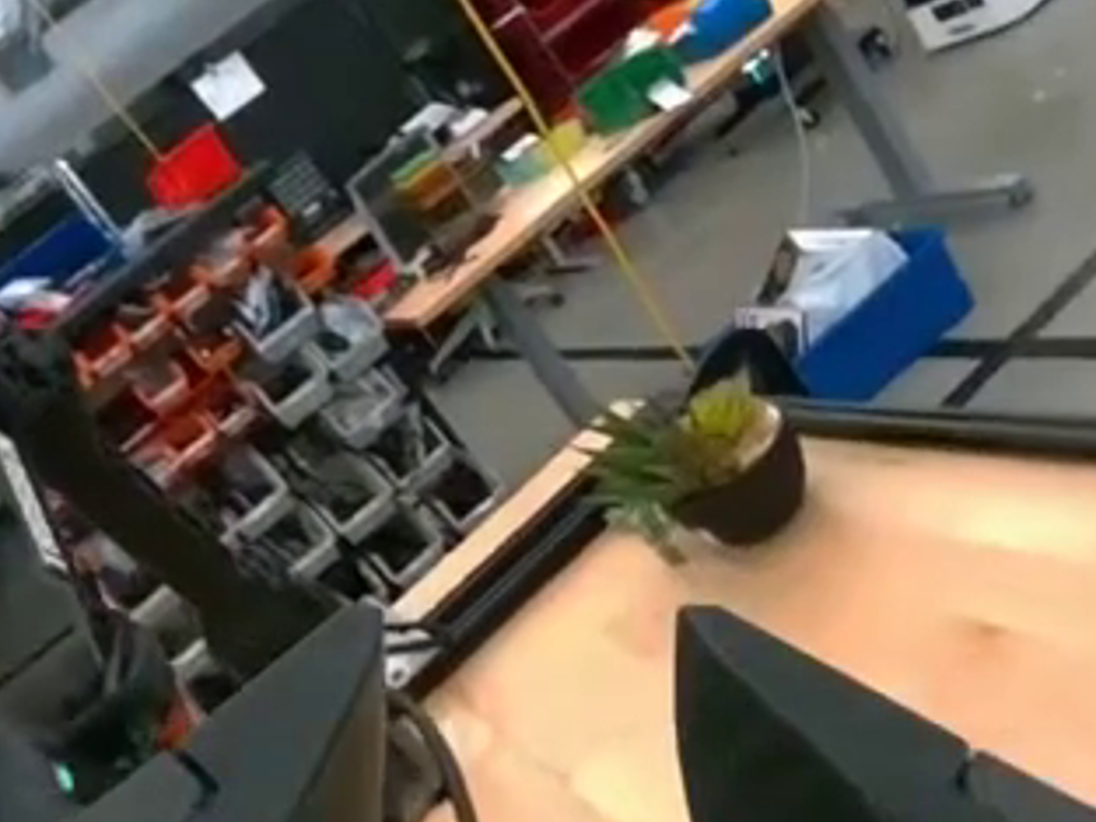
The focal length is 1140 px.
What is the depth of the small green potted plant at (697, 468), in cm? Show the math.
Actual span ~ 9.0 cm
Edge pixels: (679, 407), (719, 542)
Span in the image = sqrt((719 - 679)**2 + (542 - 407)**2) = 141 px
Distance from the camera = focal length * actual span / span in the image = 1140 * 9.0 / 141 = 72.8 cm
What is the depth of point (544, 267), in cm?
501.8
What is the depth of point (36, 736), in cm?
40.8
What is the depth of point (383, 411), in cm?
244.1
